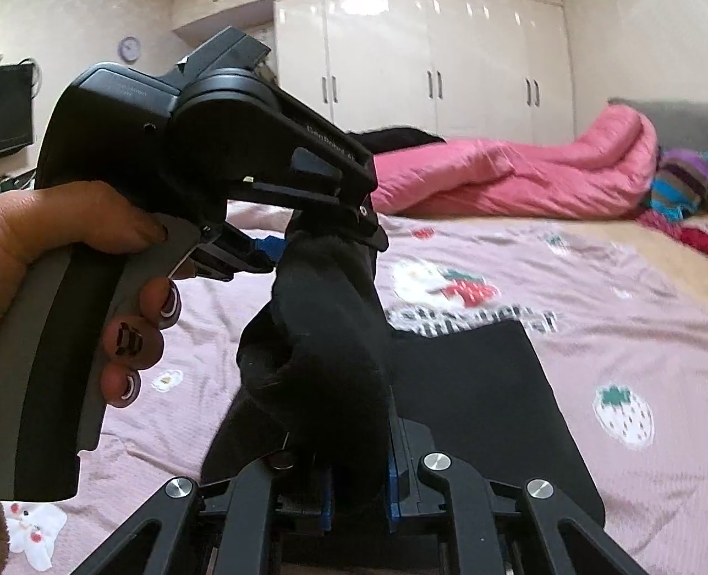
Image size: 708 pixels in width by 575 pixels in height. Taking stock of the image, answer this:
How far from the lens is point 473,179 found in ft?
2.841

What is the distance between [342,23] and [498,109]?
1.370 m

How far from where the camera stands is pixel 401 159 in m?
0.840

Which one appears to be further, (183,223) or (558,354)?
(558,354)

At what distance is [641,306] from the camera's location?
337 millimetres

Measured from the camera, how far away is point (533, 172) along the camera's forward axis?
2.907ft

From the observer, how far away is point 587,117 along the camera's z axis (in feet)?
6.301

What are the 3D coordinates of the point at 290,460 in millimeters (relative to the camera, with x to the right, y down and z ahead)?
(-16, 44, 77)

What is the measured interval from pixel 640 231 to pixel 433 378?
102.3cm

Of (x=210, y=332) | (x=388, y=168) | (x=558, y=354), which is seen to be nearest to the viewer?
(x=558, y=354)

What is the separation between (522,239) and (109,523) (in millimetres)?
720

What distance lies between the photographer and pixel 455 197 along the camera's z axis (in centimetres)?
86.5

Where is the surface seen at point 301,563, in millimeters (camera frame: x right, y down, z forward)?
(-29, 147, 135)

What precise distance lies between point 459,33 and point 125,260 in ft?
9.275

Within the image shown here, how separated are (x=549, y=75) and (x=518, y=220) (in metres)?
2.215

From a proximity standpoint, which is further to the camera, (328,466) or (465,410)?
(465,410)

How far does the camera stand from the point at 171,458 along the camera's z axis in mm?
210

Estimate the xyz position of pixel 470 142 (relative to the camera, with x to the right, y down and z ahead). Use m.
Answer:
(0.336, -0.430, 0.880)

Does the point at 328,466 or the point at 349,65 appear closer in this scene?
the point at 328,466

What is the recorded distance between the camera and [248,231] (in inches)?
26.14

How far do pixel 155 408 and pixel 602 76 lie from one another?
9.458 feet

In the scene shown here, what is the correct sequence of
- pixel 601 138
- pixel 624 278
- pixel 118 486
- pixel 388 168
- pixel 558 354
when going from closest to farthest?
1. pixel 118 486
2. pixel 558 354
3. pixel 624 278
4. pixel 388 168
5. pixel 601 138

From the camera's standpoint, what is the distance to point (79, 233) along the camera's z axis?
0.246 ft
